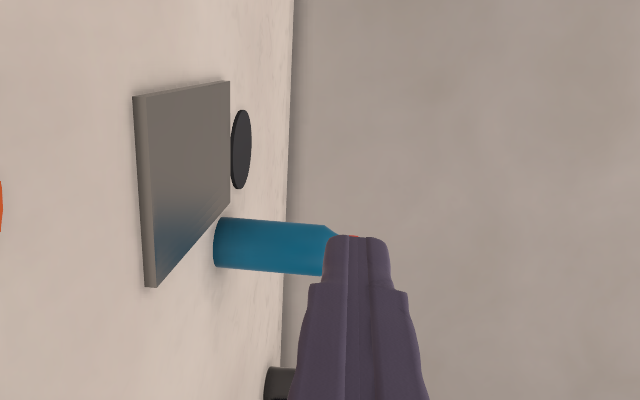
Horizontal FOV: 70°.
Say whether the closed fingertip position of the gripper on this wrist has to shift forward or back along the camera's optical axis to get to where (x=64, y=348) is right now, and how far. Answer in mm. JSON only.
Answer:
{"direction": "forward", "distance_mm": 44}

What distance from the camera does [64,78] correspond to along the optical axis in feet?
0.641

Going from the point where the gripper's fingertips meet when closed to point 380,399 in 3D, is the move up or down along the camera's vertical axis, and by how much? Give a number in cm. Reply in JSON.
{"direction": "down", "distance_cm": 1.7}

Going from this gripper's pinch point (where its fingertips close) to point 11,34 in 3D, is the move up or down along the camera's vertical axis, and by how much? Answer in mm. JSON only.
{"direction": "up", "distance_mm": 80}

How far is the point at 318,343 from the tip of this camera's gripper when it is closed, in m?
0.067

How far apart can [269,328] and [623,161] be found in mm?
759

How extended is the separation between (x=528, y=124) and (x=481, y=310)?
413 mm

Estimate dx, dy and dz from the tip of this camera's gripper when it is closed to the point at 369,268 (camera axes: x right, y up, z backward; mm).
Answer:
(2, 0, 27)

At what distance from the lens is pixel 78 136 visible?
0.685ft

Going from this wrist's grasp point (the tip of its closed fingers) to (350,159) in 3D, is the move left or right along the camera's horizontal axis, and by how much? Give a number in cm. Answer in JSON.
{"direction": "right", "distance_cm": 4.9}

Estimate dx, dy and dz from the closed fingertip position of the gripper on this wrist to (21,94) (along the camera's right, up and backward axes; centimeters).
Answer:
(-12.5, 6.0, -0.4)

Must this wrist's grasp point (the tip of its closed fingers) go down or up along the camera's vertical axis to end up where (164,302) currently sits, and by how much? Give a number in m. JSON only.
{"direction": "down", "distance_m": 0.053}

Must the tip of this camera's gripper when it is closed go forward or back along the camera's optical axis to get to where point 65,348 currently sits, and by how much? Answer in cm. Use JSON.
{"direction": "forward", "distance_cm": 4.5}

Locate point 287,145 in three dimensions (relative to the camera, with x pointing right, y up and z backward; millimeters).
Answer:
(-65, 110, -915)

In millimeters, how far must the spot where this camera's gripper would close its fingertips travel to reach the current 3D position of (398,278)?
863

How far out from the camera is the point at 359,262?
5.64 inches

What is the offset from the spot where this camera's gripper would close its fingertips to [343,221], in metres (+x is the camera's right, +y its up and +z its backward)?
(0.037, -0.025, -0.804)

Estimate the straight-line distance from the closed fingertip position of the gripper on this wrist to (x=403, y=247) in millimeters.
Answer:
832

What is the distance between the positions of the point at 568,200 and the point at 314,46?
0.593 m

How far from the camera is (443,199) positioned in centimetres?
93.9
